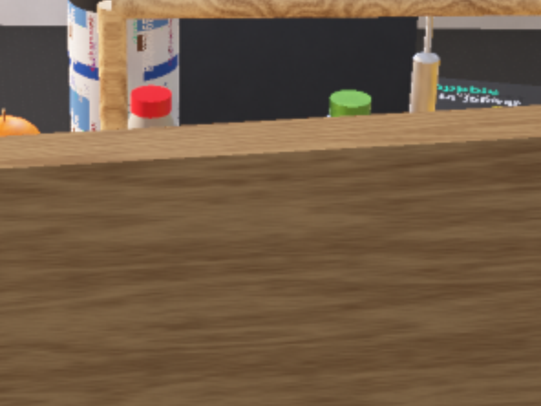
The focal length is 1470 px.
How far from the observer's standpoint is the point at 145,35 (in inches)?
44.14

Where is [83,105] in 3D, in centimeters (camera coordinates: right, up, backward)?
(-14.7, 7.8, -115.6)

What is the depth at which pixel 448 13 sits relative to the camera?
69.4 centimetres

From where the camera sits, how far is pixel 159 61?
1.140 meters

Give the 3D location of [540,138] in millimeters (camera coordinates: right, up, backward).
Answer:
(72, 18, -411)

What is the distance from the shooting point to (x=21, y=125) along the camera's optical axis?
3.788 feet

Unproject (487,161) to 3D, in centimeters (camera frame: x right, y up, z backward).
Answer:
(5.8, 1.1, -41.1)

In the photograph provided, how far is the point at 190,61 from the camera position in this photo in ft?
8.263

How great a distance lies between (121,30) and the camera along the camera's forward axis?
687mm

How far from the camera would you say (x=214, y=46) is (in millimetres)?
2515

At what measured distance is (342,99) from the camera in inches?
43.61

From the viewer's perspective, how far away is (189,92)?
2.545 m
